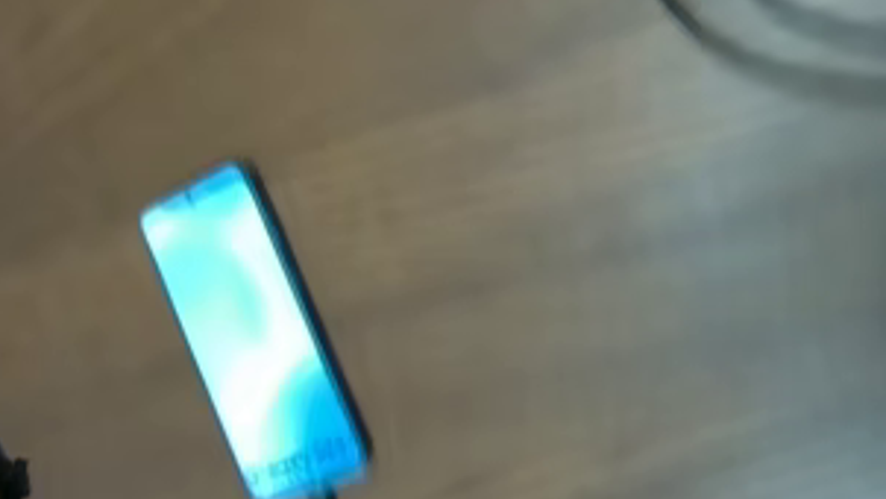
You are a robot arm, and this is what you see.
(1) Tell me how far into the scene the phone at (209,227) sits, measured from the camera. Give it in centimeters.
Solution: 47.5 centimeters
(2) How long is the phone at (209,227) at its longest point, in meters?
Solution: 0.164 meters
